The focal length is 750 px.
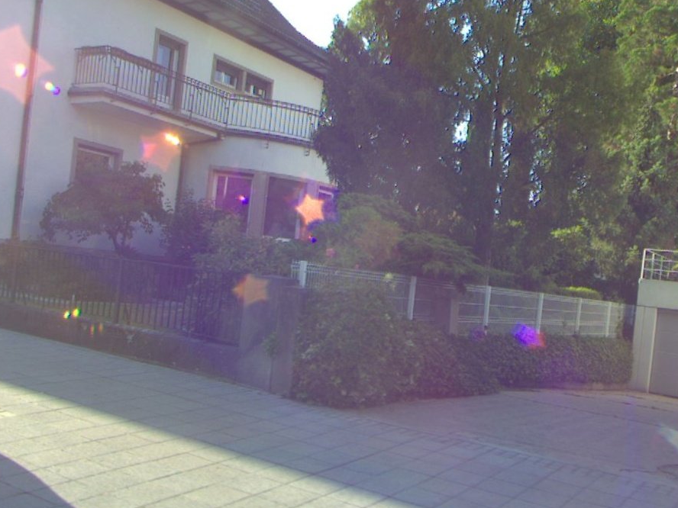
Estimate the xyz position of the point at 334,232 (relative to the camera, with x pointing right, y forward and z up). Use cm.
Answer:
(-4, 902, 25)

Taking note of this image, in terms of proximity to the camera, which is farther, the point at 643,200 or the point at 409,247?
the point at 643,200

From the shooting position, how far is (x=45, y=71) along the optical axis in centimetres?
1745

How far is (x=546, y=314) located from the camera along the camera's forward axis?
1459 centimetres

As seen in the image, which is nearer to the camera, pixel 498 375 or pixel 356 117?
pixel 498 375

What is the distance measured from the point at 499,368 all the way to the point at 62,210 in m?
9.92

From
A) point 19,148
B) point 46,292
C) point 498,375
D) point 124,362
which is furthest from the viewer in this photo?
point 19,148

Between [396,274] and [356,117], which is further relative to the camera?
[356,117]

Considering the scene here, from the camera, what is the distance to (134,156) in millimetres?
19652

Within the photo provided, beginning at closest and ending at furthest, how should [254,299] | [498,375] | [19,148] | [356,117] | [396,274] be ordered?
1. [254,299]
2. [396,274]
3. [498,375]
4. [356,117]
5. [19,148]

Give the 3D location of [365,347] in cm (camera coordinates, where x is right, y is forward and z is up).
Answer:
(26, 709, -85)

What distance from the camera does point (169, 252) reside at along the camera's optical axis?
19.2 meters

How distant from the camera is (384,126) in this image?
1352 cm

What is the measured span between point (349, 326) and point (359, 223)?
2.21 meters

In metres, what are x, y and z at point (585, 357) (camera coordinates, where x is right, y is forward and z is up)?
(5.28, 15.72, -2.12)

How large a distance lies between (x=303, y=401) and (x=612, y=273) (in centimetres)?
1632

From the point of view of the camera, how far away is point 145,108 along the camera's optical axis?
59.7 feet

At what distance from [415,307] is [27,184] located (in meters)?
10.8

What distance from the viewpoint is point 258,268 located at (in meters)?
8.18

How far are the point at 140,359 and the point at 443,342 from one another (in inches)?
147

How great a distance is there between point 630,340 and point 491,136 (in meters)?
8.68

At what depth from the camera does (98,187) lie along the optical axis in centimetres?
1693

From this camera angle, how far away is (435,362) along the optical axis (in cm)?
852
